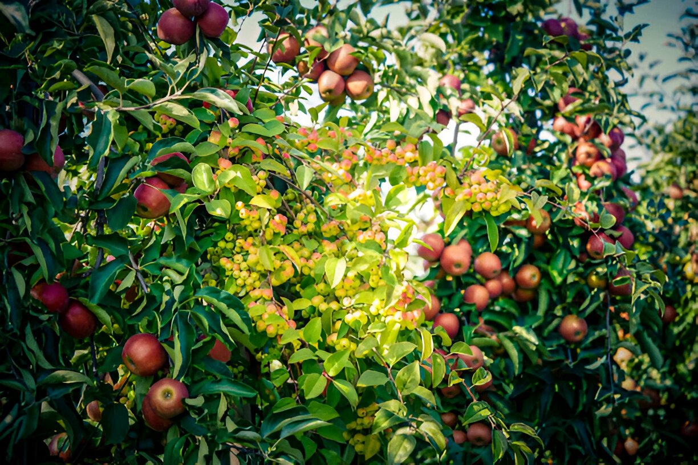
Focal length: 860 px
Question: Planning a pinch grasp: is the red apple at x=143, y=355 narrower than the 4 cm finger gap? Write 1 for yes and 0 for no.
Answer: 0

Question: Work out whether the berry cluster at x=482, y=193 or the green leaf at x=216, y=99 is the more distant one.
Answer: berry cluster

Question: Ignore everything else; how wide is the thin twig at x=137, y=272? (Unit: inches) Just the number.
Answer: 0.3

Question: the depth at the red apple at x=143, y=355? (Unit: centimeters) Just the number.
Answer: 125.2

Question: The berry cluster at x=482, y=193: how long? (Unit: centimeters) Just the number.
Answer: 13.4

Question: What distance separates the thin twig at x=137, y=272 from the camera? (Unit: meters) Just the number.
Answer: 1.310

